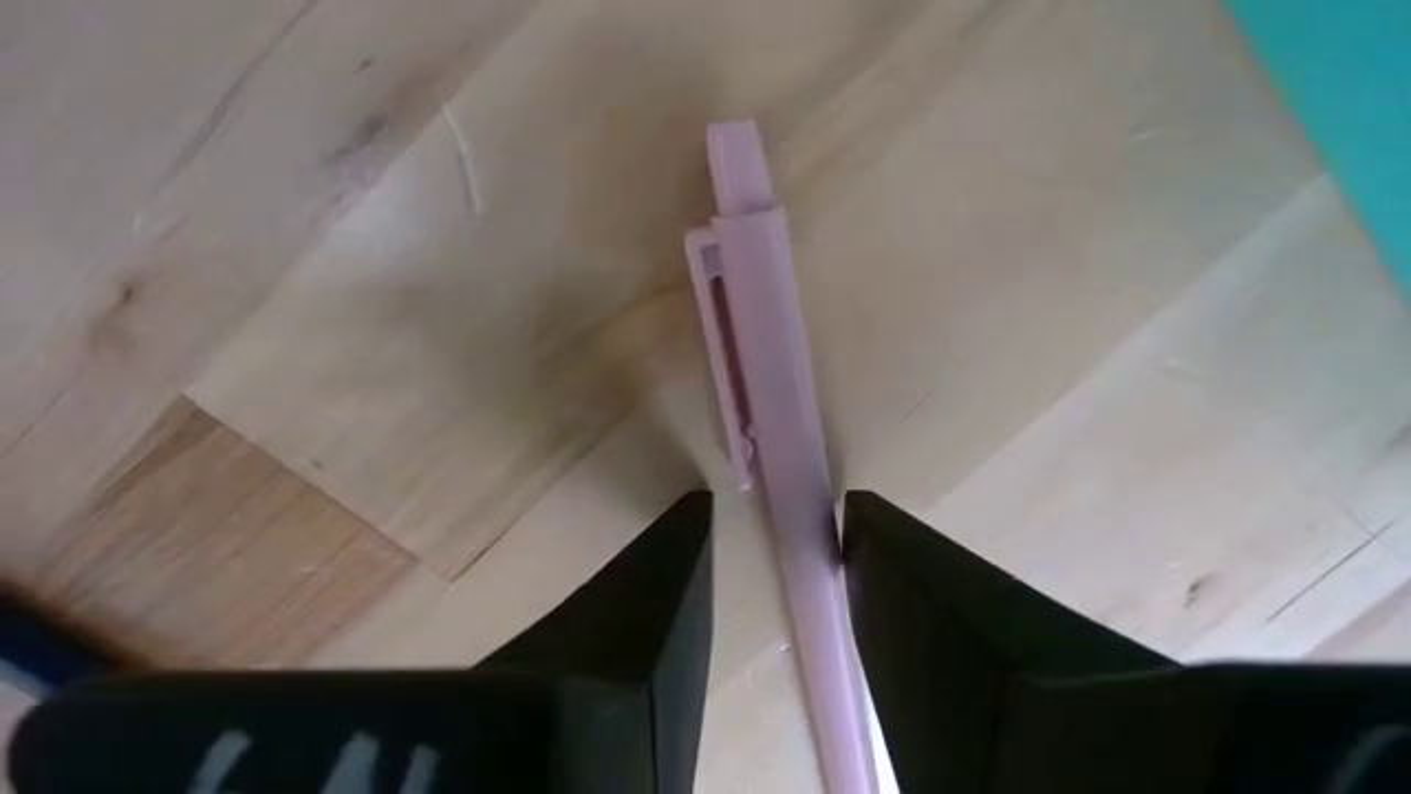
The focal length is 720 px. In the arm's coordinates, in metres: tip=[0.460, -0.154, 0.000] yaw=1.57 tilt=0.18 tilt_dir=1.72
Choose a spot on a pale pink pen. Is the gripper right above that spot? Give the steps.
Pale pink pen: at (770, 378)
Going straight down, the gripper lands at: (782, 507)
Gap right in the image ≈ -0.003 m
Gap up in the image ≈ 0.022 m
Image right, in the arm's axes = (cos(yaw), sin(yaw)) = (cos(1.57), sin(1.57)) = (0.001, 1.000)
Image up, in the arm's axes = (-sin(yaw), cos(yaw)) = (-1.000, 0.001)
Move = gap right × image right + gap up × image up = -0.003 × (0.001, 1.000) + 0.022 × (-1.000, 0.001) = (-0.022, -0.003) m
Goal = tip + move = (0.460, -0.154) + (-0.022, -0.003) = (0.438, -0.157) m
Length of the move = √((-0.022)² + (-0.003)²) = 0.022 m
Lined up (within 0.02 m)? 0.022 ≥ 0.02, so no
